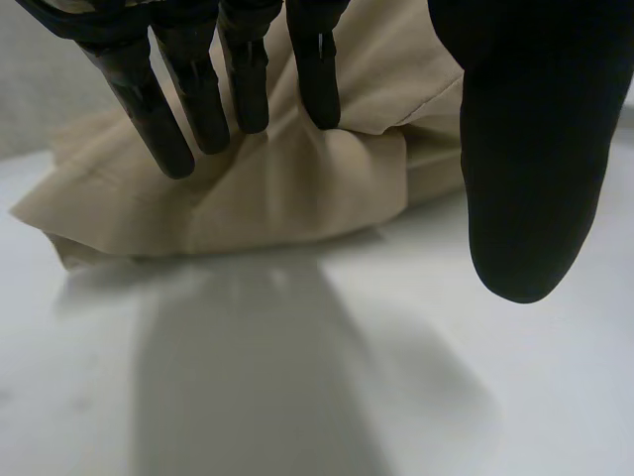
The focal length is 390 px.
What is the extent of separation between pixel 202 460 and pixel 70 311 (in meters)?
0.13

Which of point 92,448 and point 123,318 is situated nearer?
point 92,448

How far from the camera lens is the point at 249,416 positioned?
0.435ft

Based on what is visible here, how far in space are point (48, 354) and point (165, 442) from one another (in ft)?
0.29

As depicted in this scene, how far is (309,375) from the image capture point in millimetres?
145

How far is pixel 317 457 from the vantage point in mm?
118

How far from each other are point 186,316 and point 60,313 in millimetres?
76

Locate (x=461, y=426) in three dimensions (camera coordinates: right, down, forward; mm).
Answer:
(44, 57, 119)

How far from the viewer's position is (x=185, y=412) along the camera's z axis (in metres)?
0.14

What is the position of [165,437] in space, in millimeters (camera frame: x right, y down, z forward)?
(-51, 66, 129)

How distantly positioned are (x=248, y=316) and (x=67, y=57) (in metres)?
0.61

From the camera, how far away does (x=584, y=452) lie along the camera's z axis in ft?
0.36

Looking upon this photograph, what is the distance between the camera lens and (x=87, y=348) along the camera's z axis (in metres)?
0.18

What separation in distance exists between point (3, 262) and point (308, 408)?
26.4 centimetres

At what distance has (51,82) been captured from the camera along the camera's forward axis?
589 millimetres

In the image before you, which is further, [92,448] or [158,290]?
[158,290]

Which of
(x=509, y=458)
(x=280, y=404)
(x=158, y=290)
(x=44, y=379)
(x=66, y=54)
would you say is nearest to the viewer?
(x=509, y=458)

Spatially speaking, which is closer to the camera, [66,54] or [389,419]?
[389,419]

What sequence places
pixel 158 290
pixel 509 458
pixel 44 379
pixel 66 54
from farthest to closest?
pixel 66 54, pixel 158 290, pixel 44 379, pixel 509 458

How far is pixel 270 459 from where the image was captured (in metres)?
0.12

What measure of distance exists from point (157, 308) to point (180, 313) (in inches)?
0.62

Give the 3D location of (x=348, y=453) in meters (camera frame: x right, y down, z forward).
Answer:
(0.009, 0.065, 0.117)

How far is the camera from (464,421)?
12.1cm
